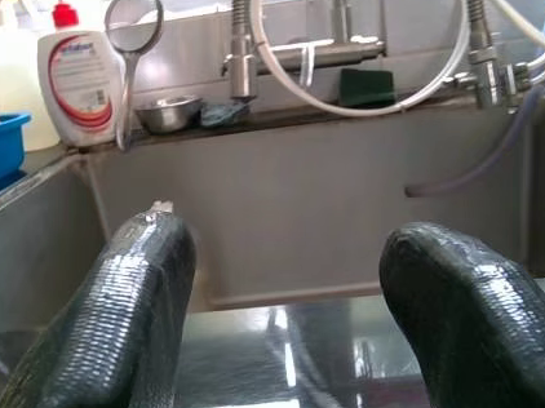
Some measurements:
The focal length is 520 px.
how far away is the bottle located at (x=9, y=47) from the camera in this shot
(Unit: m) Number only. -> 0.60
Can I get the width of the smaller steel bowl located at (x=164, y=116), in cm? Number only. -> 4
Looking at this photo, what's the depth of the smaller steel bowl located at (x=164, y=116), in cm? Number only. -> 60
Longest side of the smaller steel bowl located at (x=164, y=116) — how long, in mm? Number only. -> 70
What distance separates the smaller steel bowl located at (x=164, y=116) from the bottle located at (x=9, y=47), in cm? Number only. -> 20
